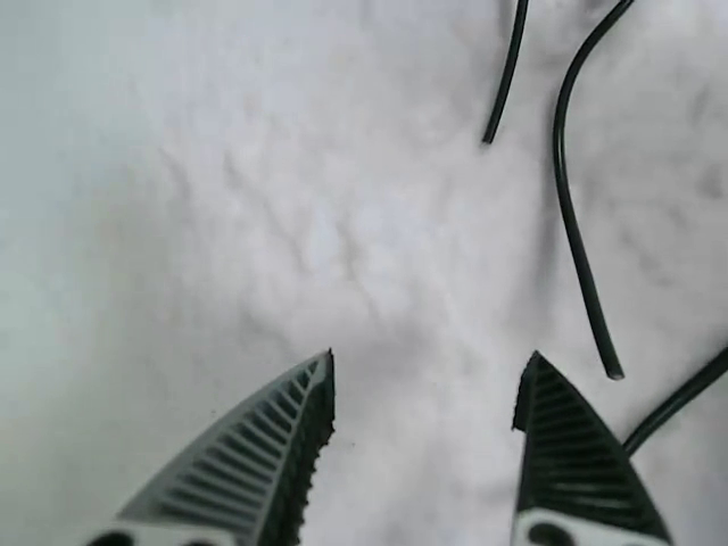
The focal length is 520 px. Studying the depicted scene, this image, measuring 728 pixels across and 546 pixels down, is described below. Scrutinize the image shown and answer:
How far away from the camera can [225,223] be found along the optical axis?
0.535 ft

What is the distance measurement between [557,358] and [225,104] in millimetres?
126

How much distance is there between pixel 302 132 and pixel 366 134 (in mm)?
20

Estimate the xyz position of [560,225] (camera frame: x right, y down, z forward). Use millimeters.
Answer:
(58, -11, 144)

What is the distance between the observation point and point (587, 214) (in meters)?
0.14

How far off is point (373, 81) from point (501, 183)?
49 millimetres

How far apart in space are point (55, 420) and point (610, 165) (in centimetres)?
18.8

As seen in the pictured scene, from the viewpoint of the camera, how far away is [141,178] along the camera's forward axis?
16.9 centimetres

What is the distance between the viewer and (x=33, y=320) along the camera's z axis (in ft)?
0.57

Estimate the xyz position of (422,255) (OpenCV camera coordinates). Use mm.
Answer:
(20, -3, 151)

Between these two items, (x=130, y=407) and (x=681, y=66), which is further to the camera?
(x=130, y=407)

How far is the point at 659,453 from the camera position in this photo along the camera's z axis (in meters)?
0.14

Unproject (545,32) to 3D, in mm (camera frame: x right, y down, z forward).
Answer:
(54, -66, 147)

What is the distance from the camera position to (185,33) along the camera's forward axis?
0.551 feet

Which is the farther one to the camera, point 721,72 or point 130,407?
point 130,407

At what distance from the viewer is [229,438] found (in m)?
0.10

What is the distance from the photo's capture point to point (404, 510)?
14.9 centimetres

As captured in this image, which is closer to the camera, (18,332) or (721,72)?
(721,72)

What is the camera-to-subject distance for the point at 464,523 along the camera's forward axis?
5.76 inches

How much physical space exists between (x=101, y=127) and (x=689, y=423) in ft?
0.65

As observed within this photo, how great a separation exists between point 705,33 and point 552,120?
46mm
